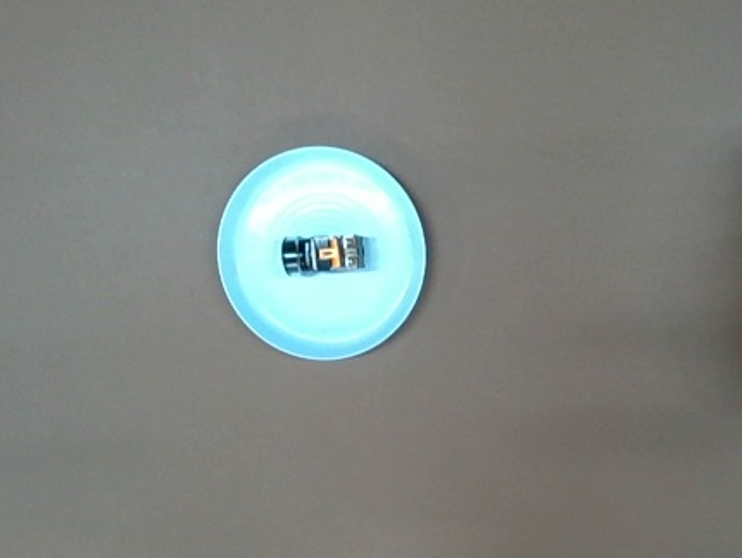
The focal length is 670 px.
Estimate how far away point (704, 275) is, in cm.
59.8
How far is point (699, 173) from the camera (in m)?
0.582
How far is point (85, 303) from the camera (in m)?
0.621
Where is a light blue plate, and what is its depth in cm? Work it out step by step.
Pixel: (314, 190)
Opposite edges: (321, 147), (321, 360)
Size in pixels = 360 − 147 = 213 px
Actual size ≈ 18.6 cm
Depth = focal length × actual size / size in pixels = 670 × 18.6 / 213 = 58.5 cm
